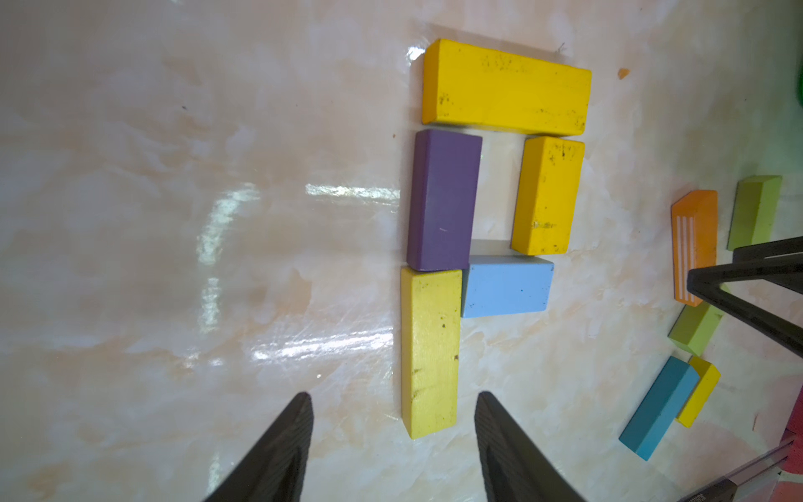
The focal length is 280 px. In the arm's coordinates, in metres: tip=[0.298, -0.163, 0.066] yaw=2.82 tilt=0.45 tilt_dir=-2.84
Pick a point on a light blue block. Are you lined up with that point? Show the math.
Light blue block: at (507, 291)
Going straight down, the gripper lands at: (359, 329)
Error right in the image ≈ 0.080 m
Error up in the image ≈ 0.013 m
Image right, in the arm's axes = (cos(yaw), sin(yaw)) = (cos(2.82), sin(2.82)) = (-0.949, 0.316)
Image up, in the arm's axes = (-sin(yaw), cos(yaw)) = (-0.316, -0.949)
Move = error right × image right + error up × image up = 0.080 × (-0.949, 0.316) + 0.013 × (-0.316, -0.949) = (-0.080, 0.013) m
Goal = tip + move = (0.298, -0.163) + (-0.080, 0.013) = (0.218, -0.150) m
Distance to move = √((-0.080)² + 0.013²) = 0.081 m
Lined up (within 0.02 m)? 0.081 ≥ 0.02, so no
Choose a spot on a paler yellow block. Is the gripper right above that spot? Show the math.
Paler yellow block: at (430, 352)
Going straight down, the gripper lands at: (359, 329)
Error right in the image ≈ 0.034 m
Error up in the image ≈ -0.013 m
Image right, in the arm's axes = (cos(yaw), sin(yaw)) = (cos(2.82), sin(2.82)) = (-0.949, 0.316)
Image up, in the arm's axes = (-sin(yaw), cos(yaw)) = (-0.316, -0.949)
Move = error right × image right + error up × image up = 0.034 × (-0.949, 0.316) + (-0.013) × (-0.316, -0.949) = (-0.028, 0.023) m
Goal = tip + move = (0.298, -0.163) + (-0.028, 0.023) = (0.270, -0.140) m
Distance to move = √((-0.028)² + 0.023²) = 0.036 m
Lined up (within 0.02 m)? 0.036 ≥ 0.02, so no
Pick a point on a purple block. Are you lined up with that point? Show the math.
Purple block: at (444, 200)
Going straight down, the gripper lands at: (359, 329)
Error right in the image ≈ 0.039 m
Error up in the image ≈ 0.061 m
Image right, in the arm's axes = (cos(yaw), sin(yaw)) = (cos(2.82), sin(2.82)) = (-0.949, 0.316)
Image up, in the arm's axes = (-sin(yaw), cos(yaw)) = (-0.316, -0.949)
Move = error right × image right + error up × image up = 0.039 × (-0.949, 0.316) + 0.061 × (-0.316, -0.949) = (-0.056, -0.046) m
Goal = tip + move = (0.298, -0.163) + (-0.056, -0.046) = (0.242, -0.209) m
Distance to move = √((-0.056)² + (-0.046)²) = 0.072 m
Lined up (within 0.02 m)? 0.072 ≥ 0.02, so no
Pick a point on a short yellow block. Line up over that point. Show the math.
Short yellow block: at (547, 195)
Going straight down, the gripper lands at: (359, 329)
Error right in the image ≈ 0.102 m
Error up in the image ≈ 0.061 m
Image right, in the arm's axes = (cos(yaw), sin(yaw)) = (cos(2.82), sin(2.82)) = (-0.949, 0.316)
Image up, in the arm's axes = (-sin(yaw), cos(yaw)) = (-0.316, -0.949)
Move = error right × image right + error up × image up = 0.102 × (-0.949, 0.316) + 0.061 × (-0.316, -0.949) = (-0.116, -0.026) m
Goal = tip + move = (0.298, -0.163) + (-0.116, -0.026) = (0.182, -0.189) m
Distance to move = √((-0.116)² + (-0.026)²) = 0.119 m
Already lined up (within 0.02 m)? 0.119 ≥ 0.02, so no
